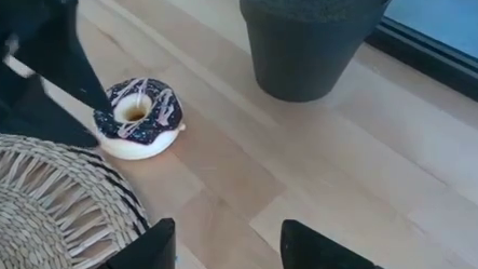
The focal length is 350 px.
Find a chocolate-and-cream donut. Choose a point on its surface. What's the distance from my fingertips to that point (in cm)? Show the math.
Where the fingertips would meet: pixel (233, 240), depth ≈ 10.9 cm
Chocolate-and-cream donut: pixel (140, 129), depth ≈ 29.3 cm
Forward = object depth - fingertip depth = 29.3 - 10.9 = 18.4 cm
Right of the fingertips ≈ -5.9 cm
Down from the fingertips ≈ -6.2 cm
Total distance = √(forward² + right² + down²) = √(18.4² + (-5.9)² + (-6.2)²) = 20.3 cm
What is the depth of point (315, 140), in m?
0.31
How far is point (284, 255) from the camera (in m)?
0.10
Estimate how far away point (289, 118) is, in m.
0.32
